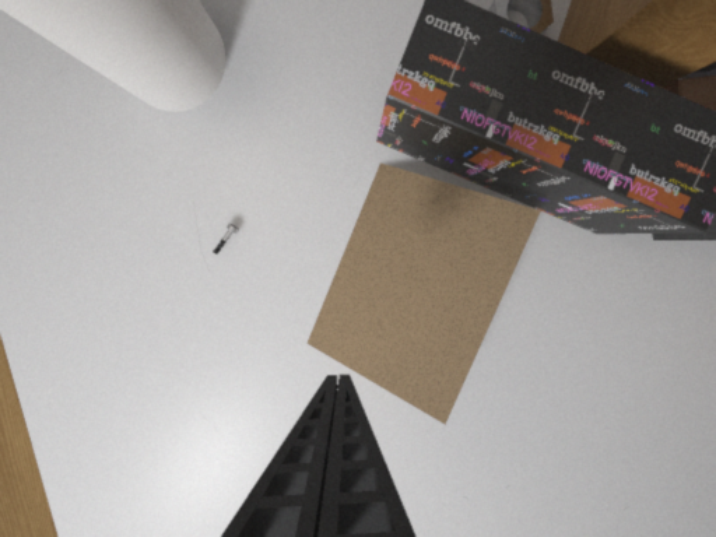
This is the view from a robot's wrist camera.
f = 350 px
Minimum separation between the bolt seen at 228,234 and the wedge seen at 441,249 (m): 0.067
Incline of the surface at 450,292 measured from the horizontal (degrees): 26
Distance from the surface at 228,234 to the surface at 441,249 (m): 0.132
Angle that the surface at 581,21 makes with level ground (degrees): 90
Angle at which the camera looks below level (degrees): 85
